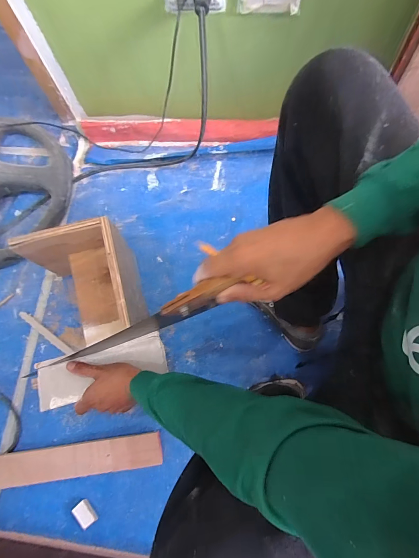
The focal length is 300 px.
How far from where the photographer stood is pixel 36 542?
0.570 metres

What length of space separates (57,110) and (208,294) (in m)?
0.877

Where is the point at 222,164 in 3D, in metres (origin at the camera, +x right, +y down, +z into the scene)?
(0.038, -0.311, 0.909)

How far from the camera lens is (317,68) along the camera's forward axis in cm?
40.1

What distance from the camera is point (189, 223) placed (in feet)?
2.778

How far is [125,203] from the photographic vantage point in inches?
34.56

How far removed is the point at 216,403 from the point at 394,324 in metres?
0.214

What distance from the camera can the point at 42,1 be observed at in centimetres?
65.3

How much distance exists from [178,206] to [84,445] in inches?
25.87

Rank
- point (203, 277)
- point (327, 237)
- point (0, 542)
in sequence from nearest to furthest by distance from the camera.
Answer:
point (327, 237) < point (203, 277) < point (0, 542)

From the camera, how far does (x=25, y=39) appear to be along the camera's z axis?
77.4cm

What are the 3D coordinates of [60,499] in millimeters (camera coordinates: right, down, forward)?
(-343, 509, 606)

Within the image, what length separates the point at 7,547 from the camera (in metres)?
0.545

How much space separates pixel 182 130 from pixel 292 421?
0.867 metres

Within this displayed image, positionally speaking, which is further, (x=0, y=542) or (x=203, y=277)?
(x=0, y=542)

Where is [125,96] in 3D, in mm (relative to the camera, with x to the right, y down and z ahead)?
(-213, -448, 844)

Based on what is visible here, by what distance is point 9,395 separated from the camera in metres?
0.700

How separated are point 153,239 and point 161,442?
52.5cm

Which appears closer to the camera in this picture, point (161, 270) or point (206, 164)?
point (161, 270)

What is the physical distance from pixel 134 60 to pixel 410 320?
80.6cm

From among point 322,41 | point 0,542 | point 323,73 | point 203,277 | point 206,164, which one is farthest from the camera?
point 206,164

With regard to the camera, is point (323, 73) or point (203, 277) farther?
point (323, 73)

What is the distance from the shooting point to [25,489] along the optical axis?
0.618m
